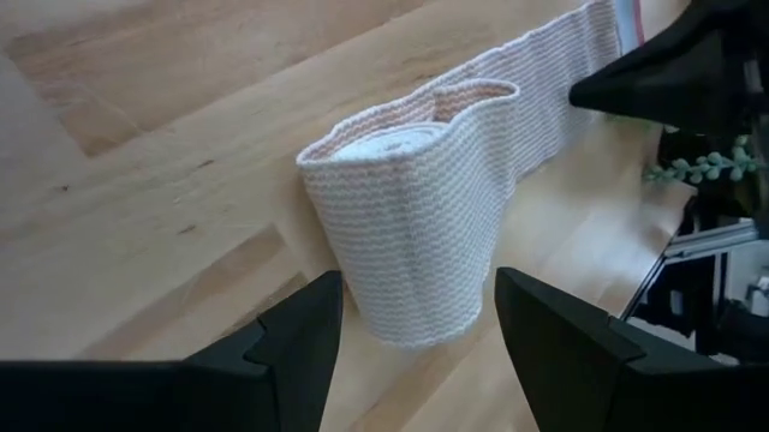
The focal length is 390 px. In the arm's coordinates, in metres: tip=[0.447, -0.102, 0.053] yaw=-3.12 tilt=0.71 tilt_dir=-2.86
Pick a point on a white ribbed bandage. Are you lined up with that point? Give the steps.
White ribbed bandage: at (412, 172)
Where the gripper would land if it went straight down: (347, 258)
Offset right in the image ≈ 0.010 m
Offset up in the image ≈ 0.032 m
Image right, in the arm's axes = (cos(yaw), sin(yaw)) = (cos(-3.12), sin(-3.12)) = (-1.000, -0.022)
Image up, in the arm's axes = (-sin(yaw), cos(yaw)) = (0.022, -1.000)
Move = offset right × image right + offset up × image up = 0.010 × (-1.000, -0.022) + 0.032 × (0.022, -1.000) = (-0.009, -0.032) m
New position = tip + move = (0.447, -0.102) + (-0.009, -0.032) = (0.438, -0.134) m
Length of the move = √((-0.009)² + (-0.032)²) = 0.033 m
Lined up (within 0.02 m)? 0.033 ≥ 0.02, so no
